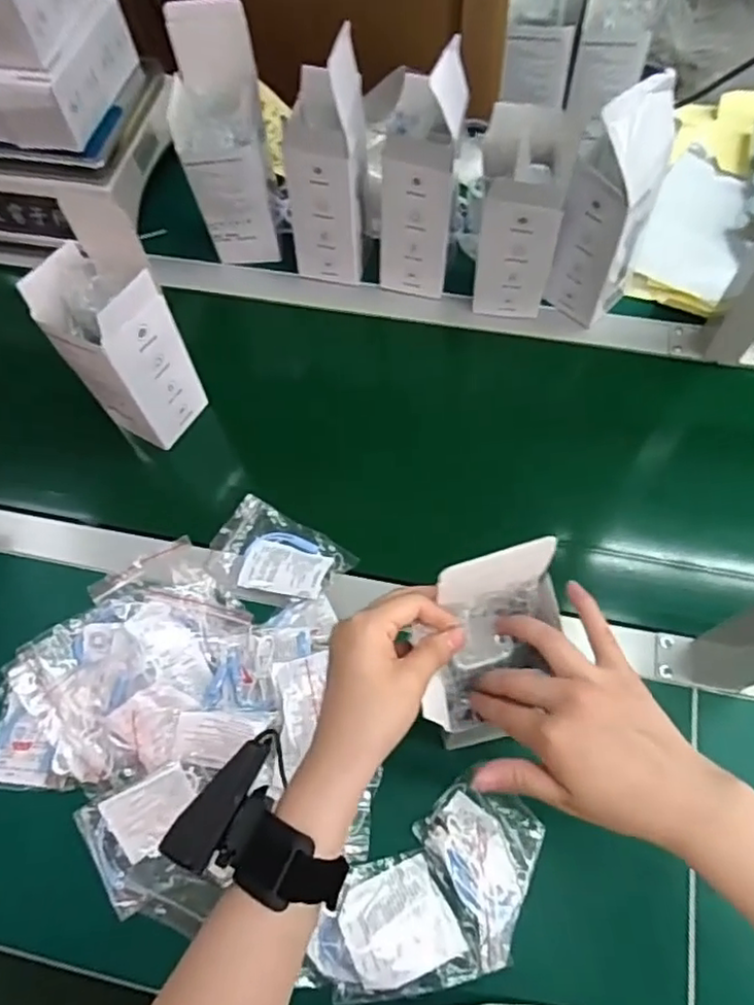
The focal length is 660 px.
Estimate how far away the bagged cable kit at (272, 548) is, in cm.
61.2
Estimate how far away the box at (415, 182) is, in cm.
65.5
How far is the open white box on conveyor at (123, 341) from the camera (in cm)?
59.7
